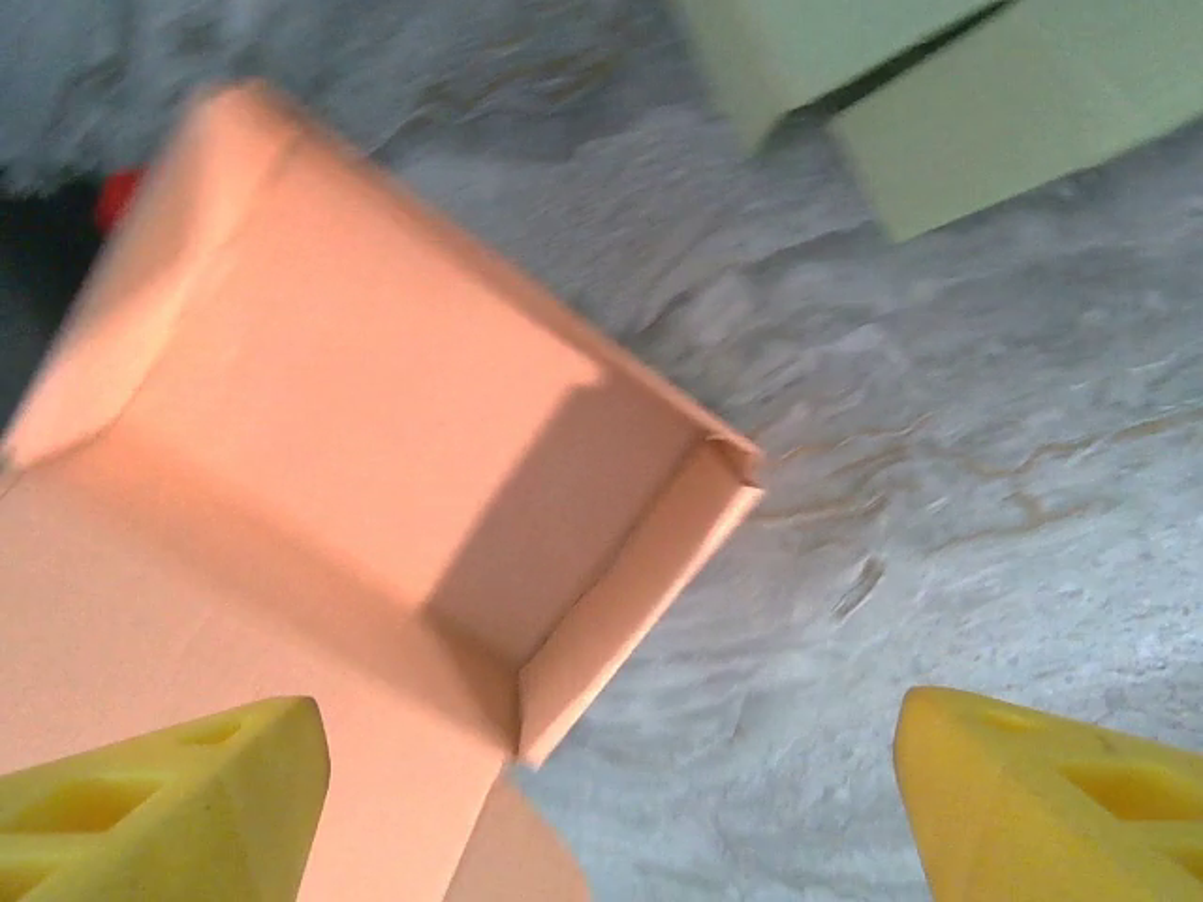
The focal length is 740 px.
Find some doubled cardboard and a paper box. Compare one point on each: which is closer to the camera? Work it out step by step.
Doubled cardboard: at (1055, 85), depth ≈ 14.4 cm
Paper box: at (328, 461), depth ≈ 21.2 cm
Comparison: 14.4 < 21.2
Closer: doubled cardboard
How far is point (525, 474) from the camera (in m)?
0.219
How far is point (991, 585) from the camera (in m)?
0.196
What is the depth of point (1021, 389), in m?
0.178
